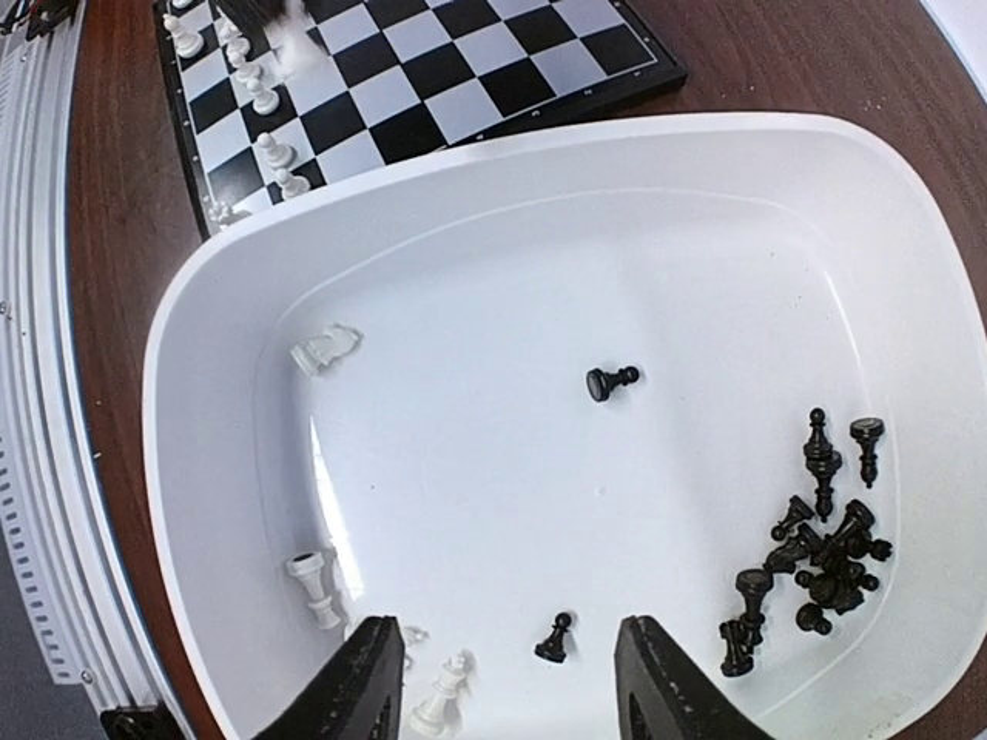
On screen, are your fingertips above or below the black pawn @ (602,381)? below
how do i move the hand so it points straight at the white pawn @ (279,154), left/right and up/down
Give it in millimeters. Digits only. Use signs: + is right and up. [-119, +91]
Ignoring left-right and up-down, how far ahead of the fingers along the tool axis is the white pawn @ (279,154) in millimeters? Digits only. 206
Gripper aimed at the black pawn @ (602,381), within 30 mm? no
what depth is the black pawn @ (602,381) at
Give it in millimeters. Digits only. 234
